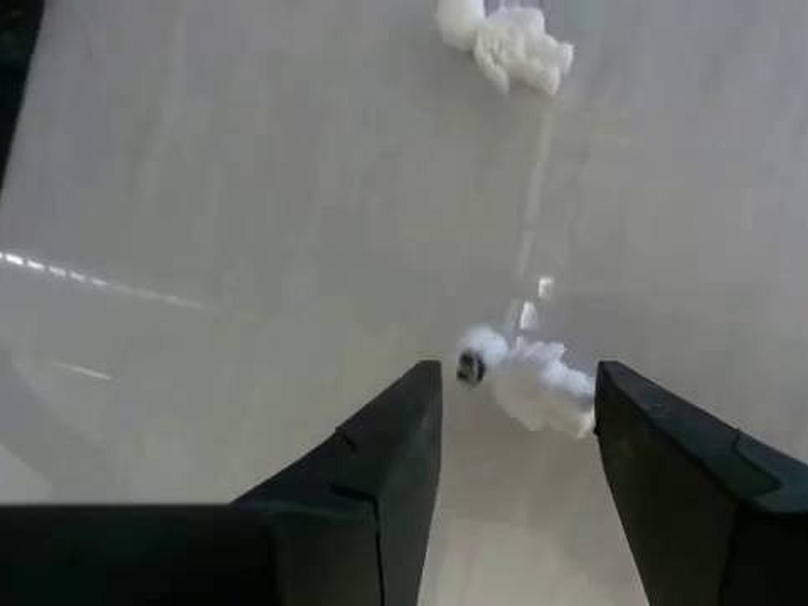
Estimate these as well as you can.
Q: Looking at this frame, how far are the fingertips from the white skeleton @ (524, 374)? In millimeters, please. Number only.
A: 11
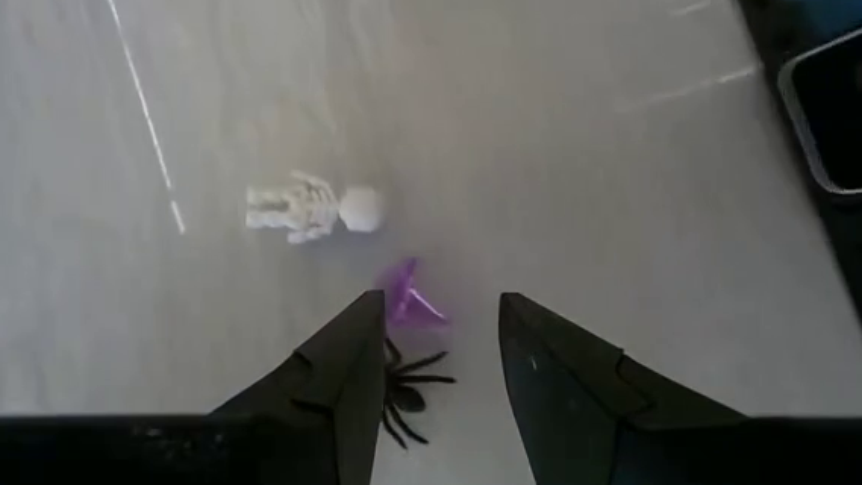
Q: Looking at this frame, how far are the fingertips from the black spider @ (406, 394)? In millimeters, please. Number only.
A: 32
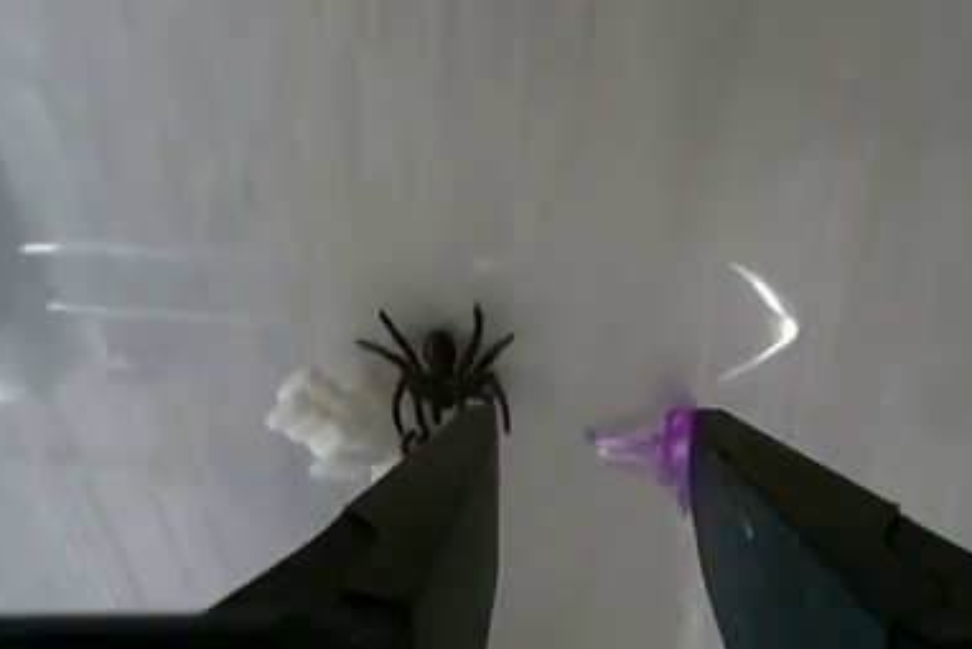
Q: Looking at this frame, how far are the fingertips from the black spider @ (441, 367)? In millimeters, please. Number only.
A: 56
